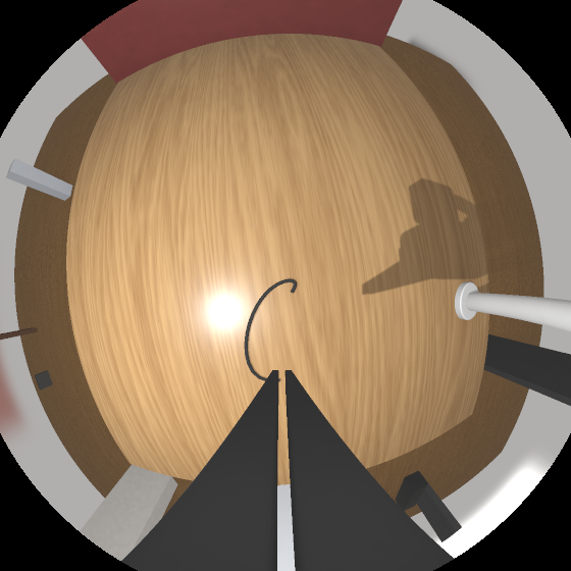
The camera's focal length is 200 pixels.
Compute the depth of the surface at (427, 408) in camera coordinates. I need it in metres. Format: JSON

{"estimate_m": 0.344}

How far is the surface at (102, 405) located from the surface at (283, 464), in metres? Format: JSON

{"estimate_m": 0.519}

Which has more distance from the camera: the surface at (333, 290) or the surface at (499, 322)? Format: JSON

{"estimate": "surface at (499, 322)"}

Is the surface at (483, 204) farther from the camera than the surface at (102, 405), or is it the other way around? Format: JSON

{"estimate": "surface at (483, 204)"}

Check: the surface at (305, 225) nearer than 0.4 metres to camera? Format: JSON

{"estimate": true}

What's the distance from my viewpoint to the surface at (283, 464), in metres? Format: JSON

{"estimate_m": 0.335}

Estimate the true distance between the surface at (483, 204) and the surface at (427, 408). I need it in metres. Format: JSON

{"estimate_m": 2.200}

